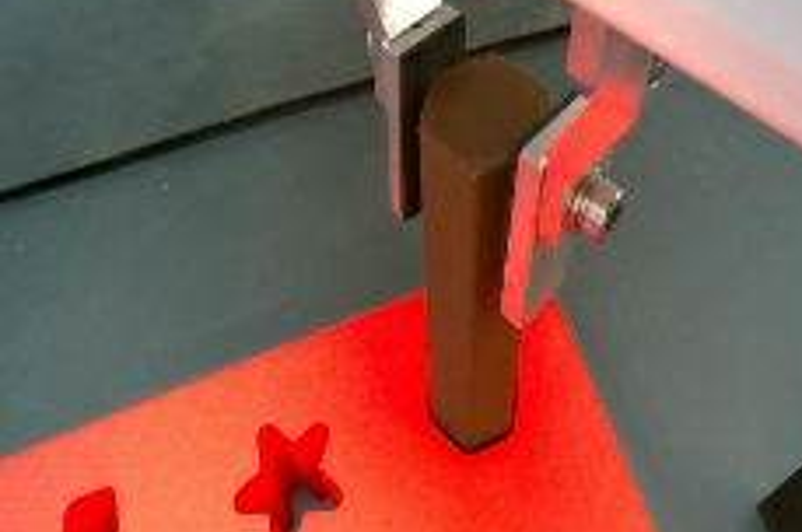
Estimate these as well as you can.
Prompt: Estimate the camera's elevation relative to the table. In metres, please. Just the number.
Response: 0.231

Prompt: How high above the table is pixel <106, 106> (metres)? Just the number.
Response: 0.023

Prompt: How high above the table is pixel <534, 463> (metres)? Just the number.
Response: 0.049

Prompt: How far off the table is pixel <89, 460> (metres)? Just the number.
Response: 0.049

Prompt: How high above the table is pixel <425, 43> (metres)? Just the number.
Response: 0.148

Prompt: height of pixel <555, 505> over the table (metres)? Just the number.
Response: 0.049

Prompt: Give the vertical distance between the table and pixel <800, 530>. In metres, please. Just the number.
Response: 0.019

